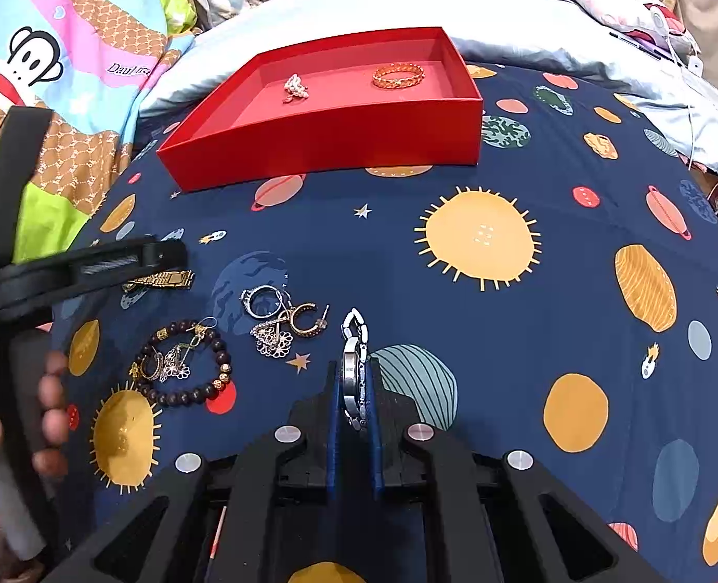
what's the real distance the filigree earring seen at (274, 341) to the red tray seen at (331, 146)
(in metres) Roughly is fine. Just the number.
0.13
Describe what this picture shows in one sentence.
A black gripper works over a dark blue, space-patterned cloth with several pieces of jewelry on it and an open red box toward the back.
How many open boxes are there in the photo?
There is one open box.
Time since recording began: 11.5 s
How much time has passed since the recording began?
11.5 seconds
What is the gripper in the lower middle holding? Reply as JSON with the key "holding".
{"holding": "a silver-coloured metal band or bracelet"}
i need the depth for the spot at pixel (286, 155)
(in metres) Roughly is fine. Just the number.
0.21
